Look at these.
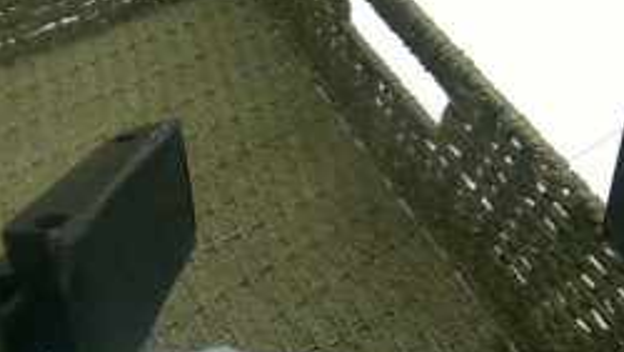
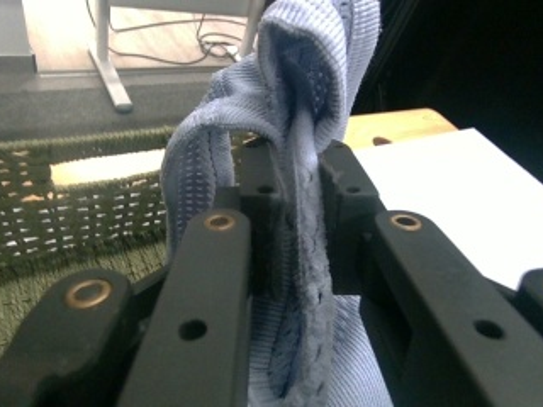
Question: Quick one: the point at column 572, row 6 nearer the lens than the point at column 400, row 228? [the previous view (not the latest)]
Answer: no

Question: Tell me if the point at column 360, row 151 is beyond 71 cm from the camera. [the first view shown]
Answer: no

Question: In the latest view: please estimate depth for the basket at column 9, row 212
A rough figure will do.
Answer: 25 cm

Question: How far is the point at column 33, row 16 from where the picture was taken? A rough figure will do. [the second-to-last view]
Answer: 35 cm

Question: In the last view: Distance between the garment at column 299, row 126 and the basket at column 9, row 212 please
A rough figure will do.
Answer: 24 cm

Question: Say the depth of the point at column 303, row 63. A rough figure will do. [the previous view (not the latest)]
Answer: 34 cm

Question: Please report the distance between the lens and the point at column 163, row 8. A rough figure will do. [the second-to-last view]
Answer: 37 cm

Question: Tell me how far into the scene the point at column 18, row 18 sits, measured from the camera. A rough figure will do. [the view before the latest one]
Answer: 35 cm

